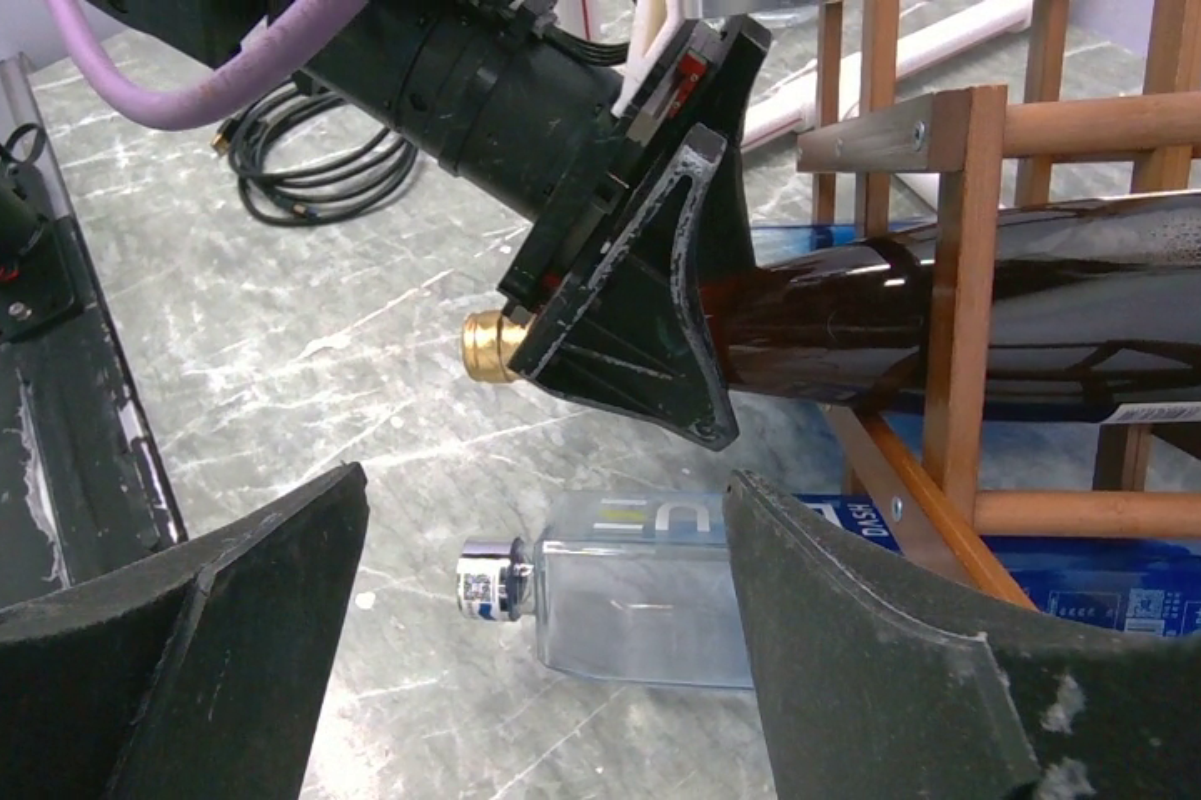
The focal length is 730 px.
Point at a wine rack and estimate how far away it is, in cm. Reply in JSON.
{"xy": [951, 132], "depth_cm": 18.2}
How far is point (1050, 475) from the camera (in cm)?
36.2
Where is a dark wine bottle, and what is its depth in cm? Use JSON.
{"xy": [1128, 275], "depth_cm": 21.6}
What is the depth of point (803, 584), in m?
0.10
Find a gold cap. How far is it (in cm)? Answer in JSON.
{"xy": [494, 334], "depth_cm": 27.7}
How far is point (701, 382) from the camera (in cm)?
24.5
